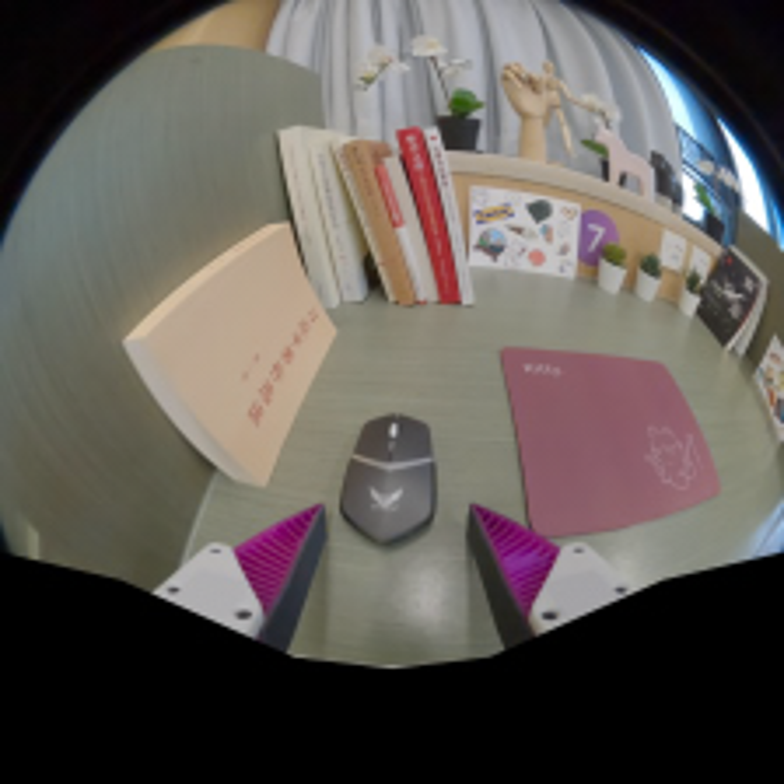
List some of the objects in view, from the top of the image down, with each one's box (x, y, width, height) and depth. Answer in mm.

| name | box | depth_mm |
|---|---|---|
| red book | [396, 126, 66, 178] | 259 |
| white book | [424, 126, 52, 178] | 253 |
| white book | [280, 126, 60, 182] | 321 |
| white book | [308, 130, 60, 171] | 364 |
| brown book | [343, 140, 73, 164] | 271 |
| white book | [385, 158, 53, 143] | 296 |
| sticker sheet | [469, 186, 112, 94] | 458 |
| purple round sign | [578, 210, 42, 56] | 420 |
| beige book | [122, 224, 214, 262] | 205 |
| small potted plant | [598, 242, 28, 52] | 416 |
| dark red mouse pad | [500, 350, 221, 186] | 226 |
| black computer mouse | [340, 413, 98, 129] | 189 |

